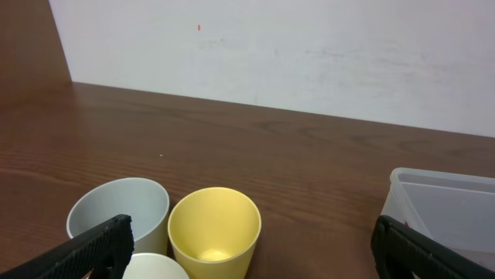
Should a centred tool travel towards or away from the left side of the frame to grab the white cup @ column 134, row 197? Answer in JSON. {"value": "towards"}
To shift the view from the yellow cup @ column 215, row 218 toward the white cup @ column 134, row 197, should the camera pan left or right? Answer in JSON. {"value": "left"}
